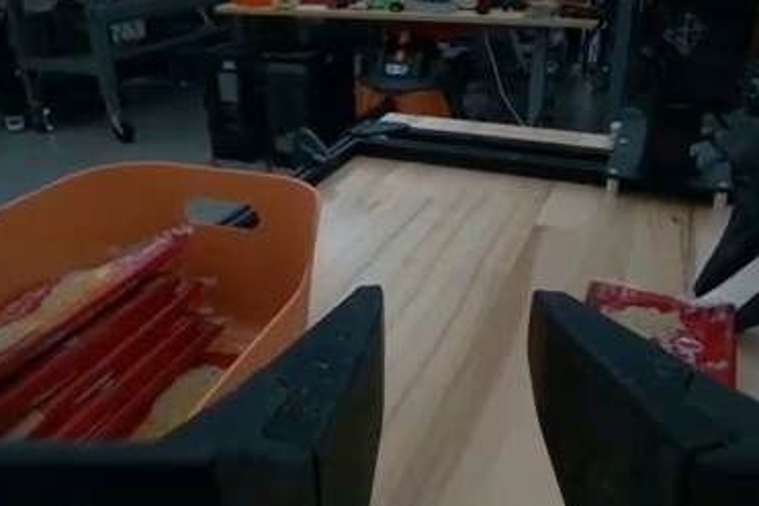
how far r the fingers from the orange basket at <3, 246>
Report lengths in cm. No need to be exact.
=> 38 centimeters
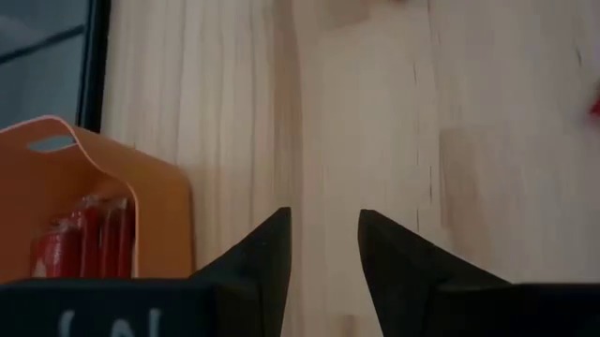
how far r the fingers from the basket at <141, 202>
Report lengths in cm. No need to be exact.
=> 18 centimeters
